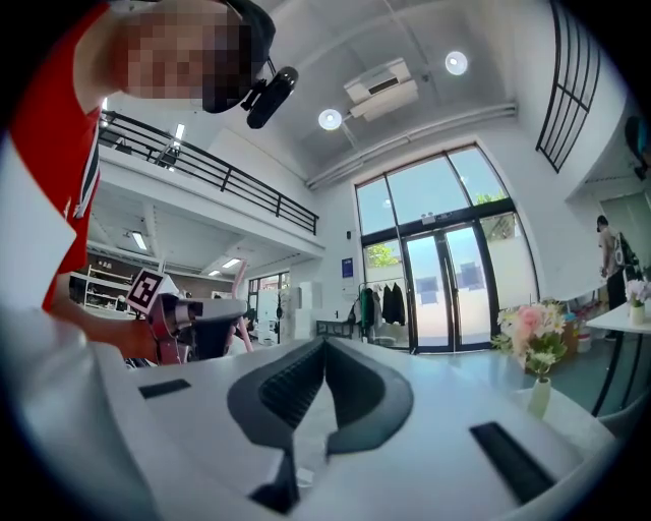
Would you say pixel (241, 290) or pixel (281, 231) is farther from the camera?
pixel (241, 290)
Tell me whether pixel (244, 209) is closer to the camera than pixel (406, 212).
yep
Report the depth value at pixel (446, 149). Use metres. Digits only.
2.68
Where along the depth axis is pixel (245, 189), counting from the camera (metres)? Digits only.
2.90
Let me know the depth of pixel (452, 329). Use metres. Digits only.
2.21
Roughly how far is pixel (241, 290) from pixel (244, 209) in the actual scene (metres)? Digits only.
5.27
what's the real distance pixel (245, 189) to pixel (281, 231)
Use metres. Digits only.
1.21
